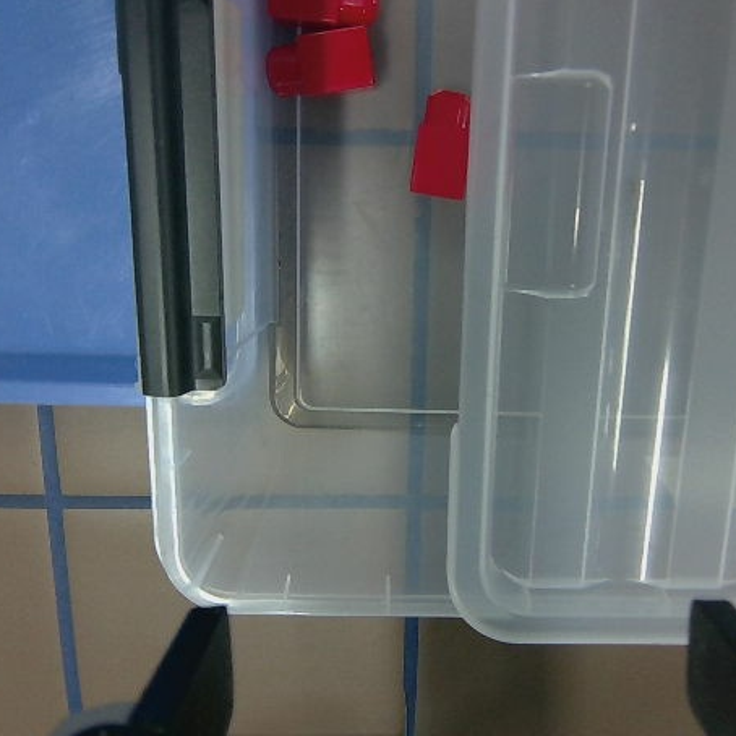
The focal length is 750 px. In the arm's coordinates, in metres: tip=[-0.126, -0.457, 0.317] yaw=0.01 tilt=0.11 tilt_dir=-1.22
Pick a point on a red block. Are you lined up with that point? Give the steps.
Red block: at (441, 151)
Spot straight below the gripper: (401, 333)
Offset right in the picture ≈ 0.023 m
Offset up in the picture ≈ 0.109 m
Picture right, in the arm's axes = (cos(yaw), sin(yaw)) = (cos(0.01), sin(0.01)) = (1.000, 0.010)
Picture up, in the arm's axes = (-sin(yaw), cos(yaw)) = (-0.010, 1.000)
Move = offset right * picture right + offset up * picture up = 0.023 * (1.000, 0.010) + 0.109 * (-0.010, 1.000) = (0.022, 0.109) m
New position = tip + move = (-0.126, -0.457) + (0.022, 0.109) = (-0.104, -0.348) m
Distance to move = sqrt(0.022^2 + 0.109^2) = 0.111 m
Lined up (within 0.02 m)? 0.111 >= 0.02, so no
